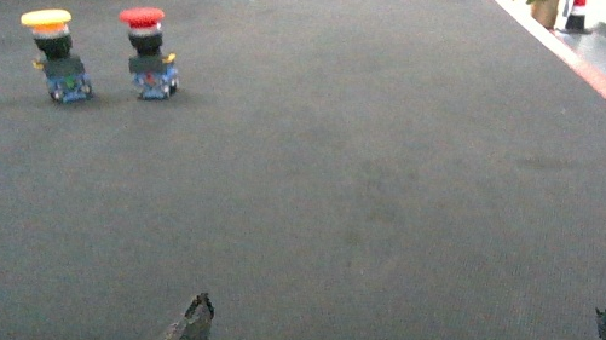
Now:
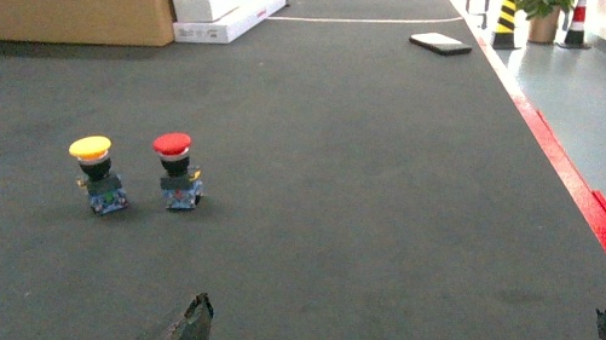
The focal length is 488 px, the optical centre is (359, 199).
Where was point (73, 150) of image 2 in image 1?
[25, 21]
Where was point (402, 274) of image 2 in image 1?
[406, 146]
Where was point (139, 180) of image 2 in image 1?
[109, 79]
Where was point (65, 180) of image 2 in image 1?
[26, 78]
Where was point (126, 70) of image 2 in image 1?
[107, 5]
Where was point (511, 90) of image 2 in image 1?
[520, 19]
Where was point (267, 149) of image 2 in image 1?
[255, 57]
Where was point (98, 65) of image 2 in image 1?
[77, 2]
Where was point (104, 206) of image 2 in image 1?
[65, 93]
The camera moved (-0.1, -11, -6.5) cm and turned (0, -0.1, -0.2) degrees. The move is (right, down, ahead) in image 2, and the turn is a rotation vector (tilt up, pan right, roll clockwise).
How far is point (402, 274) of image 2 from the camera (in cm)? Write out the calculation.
Same point in image 1: (406, 146)
Lens distortion: small
With the camera's turn undone = (406, 146) rotated by (0, 0.1, 0.2) degrees = (407, 146)
Shift in y = 146 - 274 = -128 px
Pixels from centre = 146 - 199 = -53 px
Depth = (focal length · move down - pixels from centre · move ahead) / shift = (488 · (-11) - (-53) · (-6.5)) / (-128) = (-5368 - 344.5) / (-128) = -5712.5 / (-128) = 44.6 cm
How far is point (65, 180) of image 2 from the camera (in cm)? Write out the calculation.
Same point in image 1: (26, 78)
Lens distortion: small
With the camera's turn undone = (26, 78) rotated by (0, 0.1, 0.2) degrees = (28, 77)
Shift in y = 77 - 180 = -103 px
Pixels from centre = 77 - 199 = -122 px
Depth = (focal length · move down - pixels from centre · move ahead) / shift = (488 · (-11) - (-122) · (-6.5)) / (-103) = (-5368 - 793) / (-103) = -6161 / (-103) = 59.8 cm
